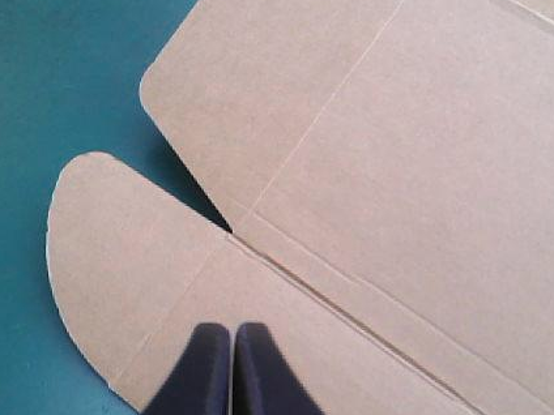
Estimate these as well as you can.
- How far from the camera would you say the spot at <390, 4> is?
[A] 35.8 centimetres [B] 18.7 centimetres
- A
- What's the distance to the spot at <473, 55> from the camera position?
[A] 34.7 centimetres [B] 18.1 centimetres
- A
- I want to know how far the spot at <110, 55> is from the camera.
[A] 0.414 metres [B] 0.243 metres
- A
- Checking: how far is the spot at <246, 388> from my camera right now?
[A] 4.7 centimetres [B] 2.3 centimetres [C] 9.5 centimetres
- C
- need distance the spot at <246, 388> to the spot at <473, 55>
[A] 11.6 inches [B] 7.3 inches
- A
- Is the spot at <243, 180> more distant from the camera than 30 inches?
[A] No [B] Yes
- A
